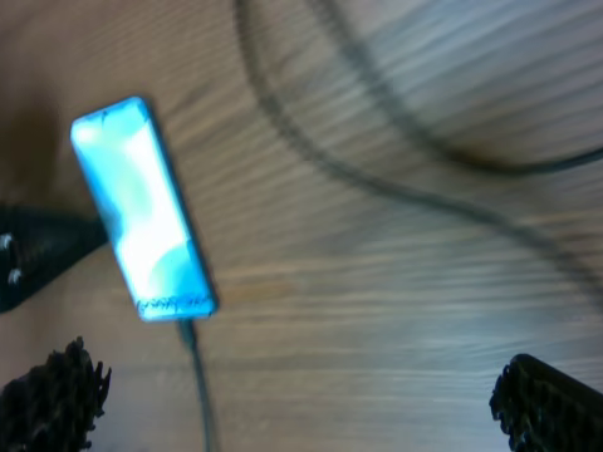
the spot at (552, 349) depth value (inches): 8.8
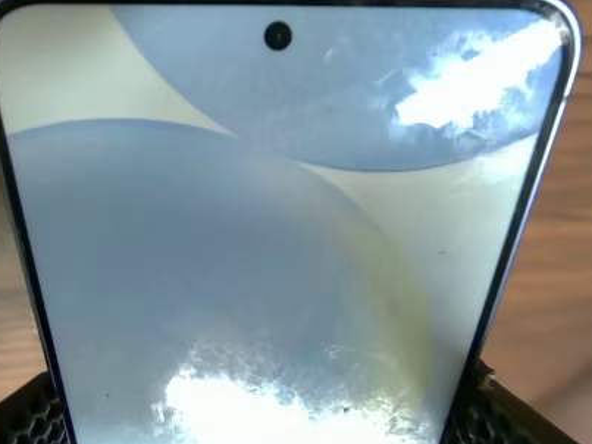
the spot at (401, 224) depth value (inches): 2.8
